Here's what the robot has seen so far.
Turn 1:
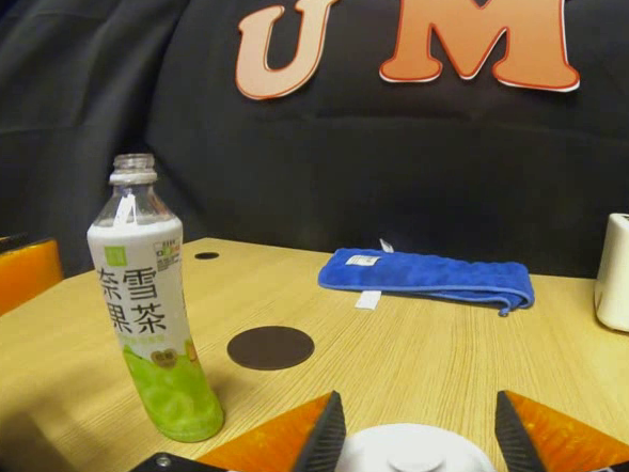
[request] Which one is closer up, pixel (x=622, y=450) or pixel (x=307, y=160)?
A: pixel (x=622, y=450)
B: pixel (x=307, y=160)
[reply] A
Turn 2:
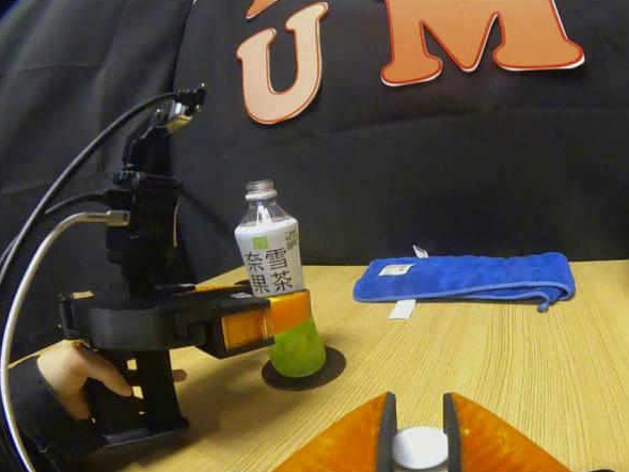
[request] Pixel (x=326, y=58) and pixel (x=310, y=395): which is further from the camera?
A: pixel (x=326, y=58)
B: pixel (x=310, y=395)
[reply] A
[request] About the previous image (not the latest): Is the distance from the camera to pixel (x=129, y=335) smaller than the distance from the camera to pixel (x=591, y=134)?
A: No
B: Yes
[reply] B
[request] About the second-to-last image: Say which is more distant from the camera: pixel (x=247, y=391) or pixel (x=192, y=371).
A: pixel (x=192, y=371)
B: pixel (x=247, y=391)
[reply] B
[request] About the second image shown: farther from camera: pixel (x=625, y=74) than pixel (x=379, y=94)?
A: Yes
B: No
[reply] B
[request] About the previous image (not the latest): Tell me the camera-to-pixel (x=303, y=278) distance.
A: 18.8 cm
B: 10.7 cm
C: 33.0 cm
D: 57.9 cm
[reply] D
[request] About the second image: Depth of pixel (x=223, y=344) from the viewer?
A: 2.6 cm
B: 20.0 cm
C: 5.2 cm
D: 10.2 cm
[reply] B
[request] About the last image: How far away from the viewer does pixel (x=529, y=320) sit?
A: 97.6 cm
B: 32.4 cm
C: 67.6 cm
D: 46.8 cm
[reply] B
